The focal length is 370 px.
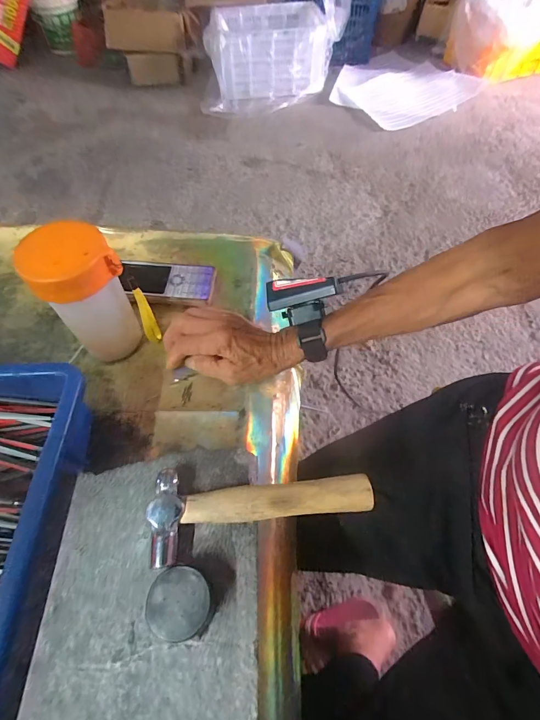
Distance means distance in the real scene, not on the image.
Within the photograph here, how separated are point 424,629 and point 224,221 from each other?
4.148ft

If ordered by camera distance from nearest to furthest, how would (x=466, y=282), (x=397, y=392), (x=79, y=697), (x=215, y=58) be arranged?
(x=79, y=697)
(x=466, y=282)
(x=397, y=392)
(x=215, y=58)

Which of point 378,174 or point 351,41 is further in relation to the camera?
point 351,41

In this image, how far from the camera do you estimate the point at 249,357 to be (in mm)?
356

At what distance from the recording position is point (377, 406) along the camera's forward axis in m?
0.95

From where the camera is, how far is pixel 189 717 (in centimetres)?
20.3

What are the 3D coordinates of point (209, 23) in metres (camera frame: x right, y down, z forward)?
(-0.288, -1.598, 1.757)

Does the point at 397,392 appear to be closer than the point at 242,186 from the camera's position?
Yes

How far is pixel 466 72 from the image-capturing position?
1781 millimetres

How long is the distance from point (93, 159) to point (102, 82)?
100.7 centimetres

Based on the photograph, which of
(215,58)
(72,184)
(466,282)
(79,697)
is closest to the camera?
(79,697)

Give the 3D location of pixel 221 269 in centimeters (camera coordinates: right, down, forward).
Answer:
(-6.1, -11.3, 46.1)

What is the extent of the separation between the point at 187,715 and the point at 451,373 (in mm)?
964

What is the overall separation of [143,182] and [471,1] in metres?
1.63

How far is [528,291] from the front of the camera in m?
0.29

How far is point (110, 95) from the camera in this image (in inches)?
68.89

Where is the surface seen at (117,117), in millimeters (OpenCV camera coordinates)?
(-684, -1087, 1656)

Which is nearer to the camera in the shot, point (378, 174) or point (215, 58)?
point (378, 174)

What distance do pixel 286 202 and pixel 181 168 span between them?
0.46m

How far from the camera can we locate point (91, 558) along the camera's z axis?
243 mm

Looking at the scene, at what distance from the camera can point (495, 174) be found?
1480 mm

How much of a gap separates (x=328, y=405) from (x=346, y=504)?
2.292 feet

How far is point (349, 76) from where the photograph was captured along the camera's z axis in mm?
1806
